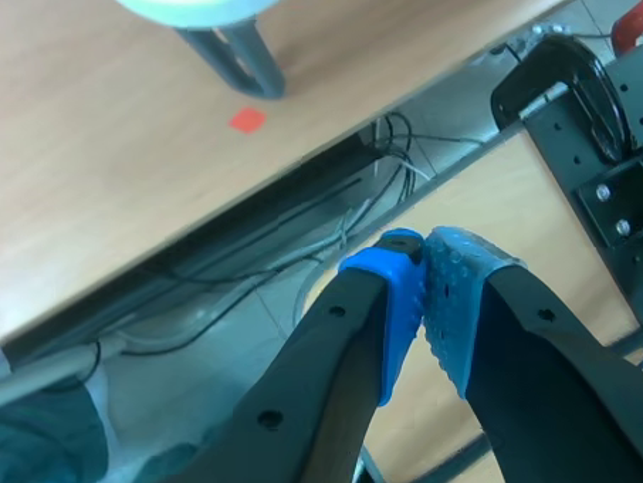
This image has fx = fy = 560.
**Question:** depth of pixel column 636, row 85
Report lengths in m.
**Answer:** approximately 0.409 meters

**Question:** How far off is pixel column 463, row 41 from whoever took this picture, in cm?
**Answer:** approximately 44.2 centimeters

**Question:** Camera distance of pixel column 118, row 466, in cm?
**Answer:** approximately 122.9 centimeters

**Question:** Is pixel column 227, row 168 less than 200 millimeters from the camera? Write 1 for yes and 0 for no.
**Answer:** 0

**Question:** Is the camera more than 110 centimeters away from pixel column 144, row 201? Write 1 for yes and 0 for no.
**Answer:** 0

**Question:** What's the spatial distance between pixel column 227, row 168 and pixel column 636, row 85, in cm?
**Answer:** approximately 33.1 centimeters

